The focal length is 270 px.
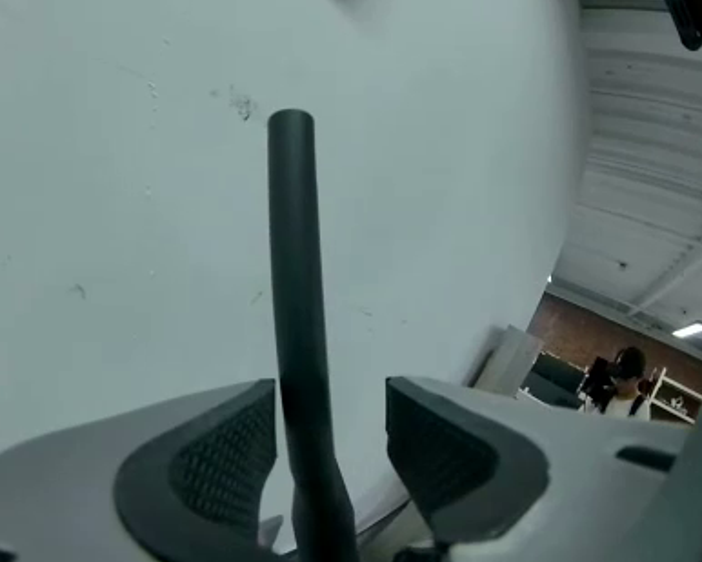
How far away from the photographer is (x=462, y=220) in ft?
1.664

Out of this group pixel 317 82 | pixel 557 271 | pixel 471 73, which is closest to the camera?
pixel 317 82

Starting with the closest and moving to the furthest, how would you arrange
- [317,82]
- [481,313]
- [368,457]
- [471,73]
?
[317,82], [471,73], [368,457], [481,313]

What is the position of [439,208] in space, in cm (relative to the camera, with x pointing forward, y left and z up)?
(43.3, -14.7, 11.8)

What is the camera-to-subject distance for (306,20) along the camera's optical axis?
0.601 ft

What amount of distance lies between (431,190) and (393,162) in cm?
10.4

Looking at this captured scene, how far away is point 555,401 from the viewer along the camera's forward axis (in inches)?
105.72

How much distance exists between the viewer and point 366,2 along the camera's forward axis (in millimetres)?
207

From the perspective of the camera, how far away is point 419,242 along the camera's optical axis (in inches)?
16.90

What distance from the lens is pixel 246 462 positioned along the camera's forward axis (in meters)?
0.077

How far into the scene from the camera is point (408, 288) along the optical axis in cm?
45.9

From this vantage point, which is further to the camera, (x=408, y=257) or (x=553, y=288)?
(x=553, y=288)

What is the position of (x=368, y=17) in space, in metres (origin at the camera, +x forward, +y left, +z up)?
(0.217, -0.022, 0.280)

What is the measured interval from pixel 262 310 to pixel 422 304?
0.327 metres

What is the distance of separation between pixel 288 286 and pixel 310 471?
0.261 ft

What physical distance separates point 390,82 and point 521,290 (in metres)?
1.122

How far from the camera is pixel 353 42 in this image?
0.222 metres

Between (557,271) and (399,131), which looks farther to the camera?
(557,271)

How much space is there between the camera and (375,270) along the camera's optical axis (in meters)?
0.382

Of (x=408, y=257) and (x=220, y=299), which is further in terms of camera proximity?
(x=408, y=257)

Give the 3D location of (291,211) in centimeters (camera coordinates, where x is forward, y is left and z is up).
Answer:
(9.6, 2.2, 2.5)

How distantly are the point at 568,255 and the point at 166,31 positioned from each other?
5.542 metres

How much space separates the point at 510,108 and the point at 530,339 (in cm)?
73.9
